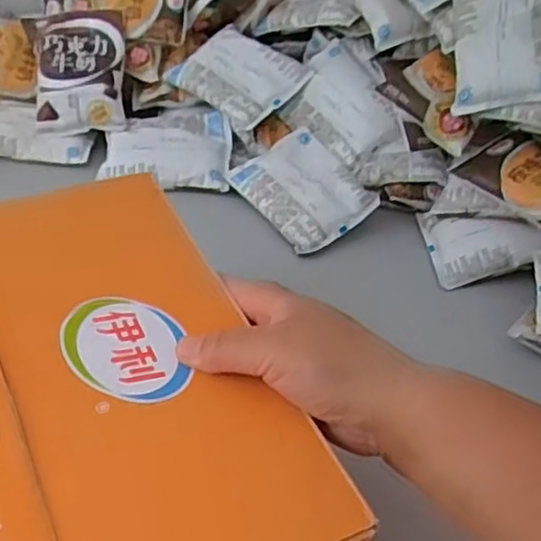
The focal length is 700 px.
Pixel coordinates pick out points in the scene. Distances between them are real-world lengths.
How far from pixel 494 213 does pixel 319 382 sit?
1.119ft

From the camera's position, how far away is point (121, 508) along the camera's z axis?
31.0 cm

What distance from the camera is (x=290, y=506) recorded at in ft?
1.042

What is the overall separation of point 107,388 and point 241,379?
7.1cm

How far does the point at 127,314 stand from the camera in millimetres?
403

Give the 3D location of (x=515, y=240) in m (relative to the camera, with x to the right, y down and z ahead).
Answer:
(0.211, -0.025, 0.605)

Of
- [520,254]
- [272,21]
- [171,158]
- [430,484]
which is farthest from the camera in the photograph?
[272,21]

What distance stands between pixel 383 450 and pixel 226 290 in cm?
13.7

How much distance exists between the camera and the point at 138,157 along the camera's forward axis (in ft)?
2.245

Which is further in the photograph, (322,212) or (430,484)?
(322,212)

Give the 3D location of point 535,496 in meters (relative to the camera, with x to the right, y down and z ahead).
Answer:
(0.119, 0.101, 0.303)

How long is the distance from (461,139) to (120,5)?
1.215ft

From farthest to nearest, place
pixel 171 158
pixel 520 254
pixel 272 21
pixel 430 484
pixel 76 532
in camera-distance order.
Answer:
pixel 272 21, pixel 171 158, pixel 520 254, pixel 430 484, pixel 76 532

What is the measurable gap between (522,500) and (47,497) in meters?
0.215

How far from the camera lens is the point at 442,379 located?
1.098 ft

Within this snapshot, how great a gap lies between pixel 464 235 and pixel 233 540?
39.9 centimetres

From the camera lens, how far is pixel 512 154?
23.90 inches

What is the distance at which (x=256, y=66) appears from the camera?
710 mm

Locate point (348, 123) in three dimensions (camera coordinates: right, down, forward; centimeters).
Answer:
(7.4, -14.0, 68.1)

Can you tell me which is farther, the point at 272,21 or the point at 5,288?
the point at 272,21

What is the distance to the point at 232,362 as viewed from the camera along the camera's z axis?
355 mm

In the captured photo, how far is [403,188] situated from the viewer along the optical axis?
65.1cm

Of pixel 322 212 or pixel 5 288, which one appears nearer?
pixel 5 288
